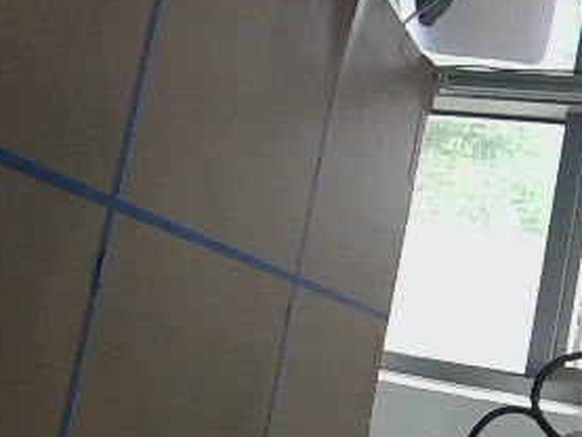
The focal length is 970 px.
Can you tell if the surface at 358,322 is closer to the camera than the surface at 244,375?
No.
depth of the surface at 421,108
About 149.8cm.
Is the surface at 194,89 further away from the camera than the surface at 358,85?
No.
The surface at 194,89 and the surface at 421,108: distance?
About 69.4cm.
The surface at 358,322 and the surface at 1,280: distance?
About 76.6cm.
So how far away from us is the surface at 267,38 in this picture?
About 98.6cm.
